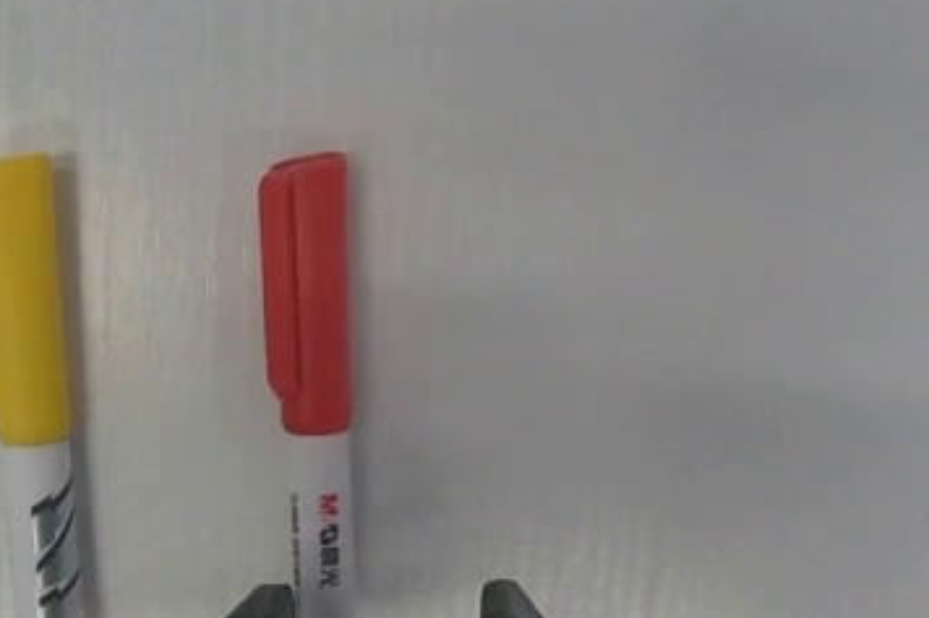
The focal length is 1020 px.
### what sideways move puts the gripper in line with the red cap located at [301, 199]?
Left 0.012 m.

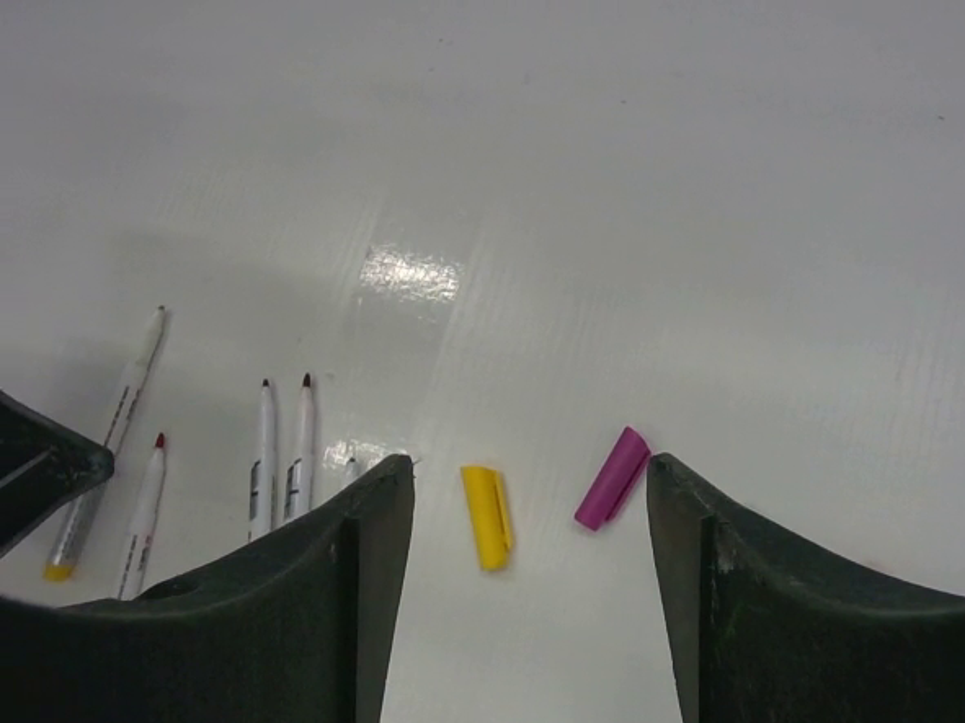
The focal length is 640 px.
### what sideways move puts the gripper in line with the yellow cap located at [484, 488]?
Left 0.018 m.

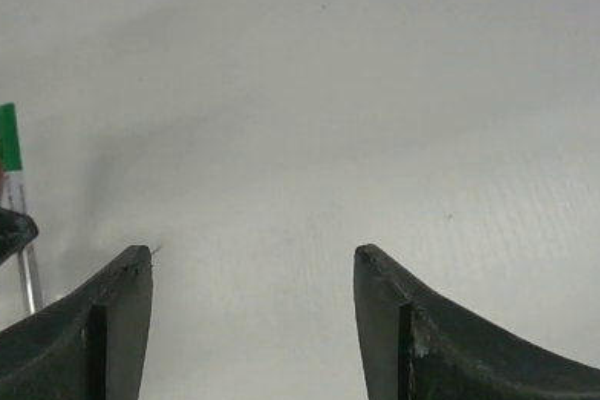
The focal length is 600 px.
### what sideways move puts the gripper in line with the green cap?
Left 0.150 m.

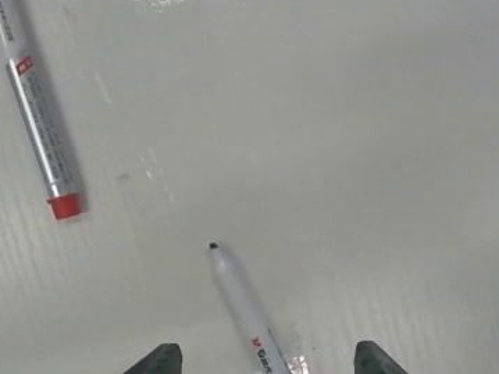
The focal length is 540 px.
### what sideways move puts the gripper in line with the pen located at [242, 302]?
Left 0.012 m.

